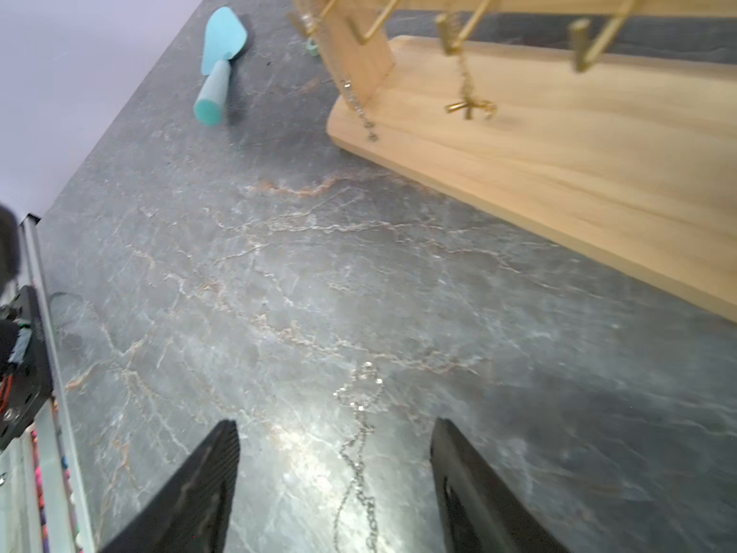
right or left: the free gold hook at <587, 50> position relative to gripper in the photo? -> right
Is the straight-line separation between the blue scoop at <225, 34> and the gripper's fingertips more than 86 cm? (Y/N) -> N
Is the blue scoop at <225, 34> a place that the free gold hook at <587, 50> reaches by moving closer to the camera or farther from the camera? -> farther
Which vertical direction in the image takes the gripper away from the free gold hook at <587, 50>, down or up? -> down
